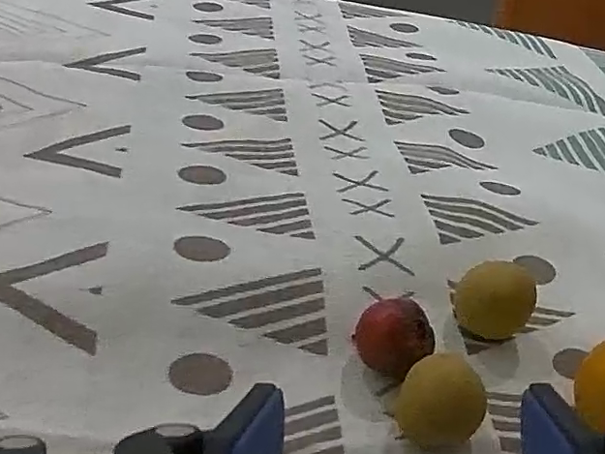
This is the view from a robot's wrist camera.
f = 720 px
Which way should the gripper drift, right or left, to steer clear of the red fruit at column 394, row 335?
a. right
b. left
b
Which half of the picture (left or right) would you mask so that the red fruit at column 394, row 335 stays visible?
a. right
b. left
b
To tow the yellow-green fruit at column 442, row 401 toward the nearer side edge of the picture, do you pull it right?
a. no
b. yes
b
Pulling the yellow-green fruit at column 442, row 401 to centre it in the picture: is the trailing edge its left or right side?
a. left
b. right
b
